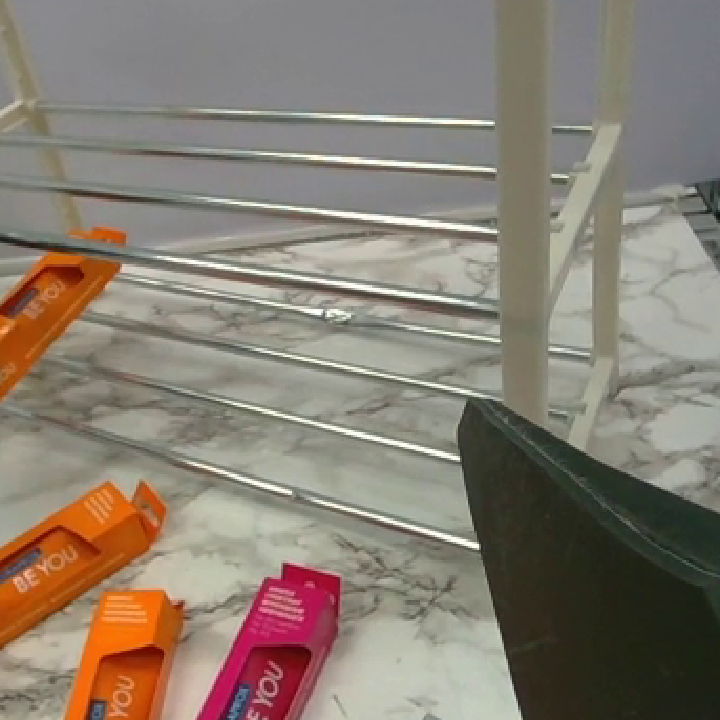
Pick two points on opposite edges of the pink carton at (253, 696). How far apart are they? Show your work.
Physical size ≈ 4.4 cm
Opposite edges: (216, 679), (298, 717)
Apparent size = √((298 - 216)² + (717 - 679)²) = 90 px
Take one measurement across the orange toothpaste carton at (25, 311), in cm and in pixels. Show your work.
Physical size ≈ 4.8 cm
Opposite edges: (9, 296), (55, 339)
Apparent size = √((55 - 9)² + (339 - 296)²) = 63 px
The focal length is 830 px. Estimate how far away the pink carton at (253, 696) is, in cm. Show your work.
Distance = focal length × physical size / apparent size = 830 × 4.4 / 90 = 40.6 cm
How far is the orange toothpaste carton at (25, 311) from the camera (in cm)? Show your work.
Distance = focal length × physical size / apparent size = 830 × 4.8 / 63 = 63.2 cm
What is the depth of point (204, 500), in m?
0.543
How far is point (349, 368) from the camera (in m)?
0.616
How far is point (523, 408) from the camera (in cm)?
35.5
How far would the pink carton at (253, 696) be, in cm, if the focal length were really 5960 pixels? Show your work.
Distance = focal length × physical size / apparent size = 5960 × 4.4 / 90 = 291.4 cm
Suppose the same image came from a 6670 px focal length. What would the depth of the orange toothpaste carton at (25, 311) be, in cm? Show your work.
Distance = focal length × physical size / apparent size = 6670 × 4.8 / 63 = 508.2 cm
